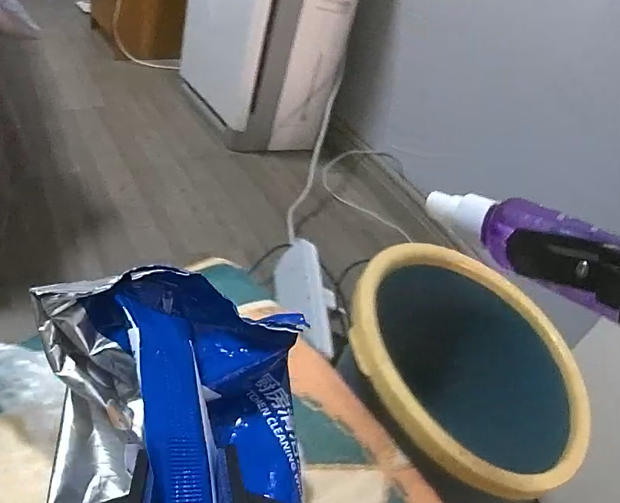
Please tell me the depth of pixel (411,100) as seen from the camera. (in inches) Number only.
37.8
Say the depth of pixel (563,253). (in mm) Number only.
153
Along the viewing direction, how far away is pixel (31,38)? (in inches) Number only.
21.6
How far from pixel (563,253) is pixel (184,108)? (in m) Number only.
1.149
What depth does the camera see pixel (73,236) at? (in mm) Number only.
702
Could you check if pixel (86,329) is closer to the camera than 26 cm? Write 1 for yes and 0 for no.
1
